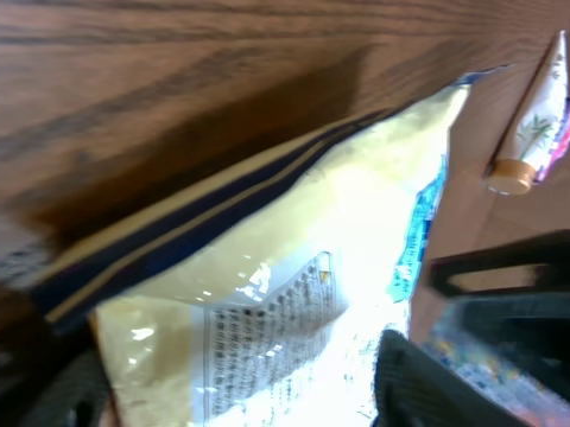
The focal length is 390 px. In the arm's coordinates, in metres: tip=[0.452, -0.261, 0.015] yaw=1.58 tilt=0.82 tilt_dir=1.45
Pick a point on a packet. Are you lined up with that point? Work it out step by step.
Packet: pixel (292, 310)
Where the gripper would land if it went straight down: (228, 350)
Offset right in the image ≈ 0.017 m
Offset up in the image ≈ 0.006 m
Image right, in the arm's axes = (cos(yaw), sin(yaw)) = (cos(1.58), sin(1.58)) = (-0.009, 1.000)
Image up, in the arm's axes = (-sin(yaw), cos(yaw)) = (-1.000, -0.009)
Move = offset right × image right + offset up × image up = 0.017 × (-0.009, 1.000) + 0.006 × (-1.000, -0.009) = (-0.006, 0.017) m
Target = tip + move = (0.452, -0.261) + (-0.006, 0.017) = (0.446, -0.244) m
Length of the move = √((-0.006)² + 0.017²) = 0.018 m
Lined up (within 0.02 m)? 0.018 < 0.02, so yes
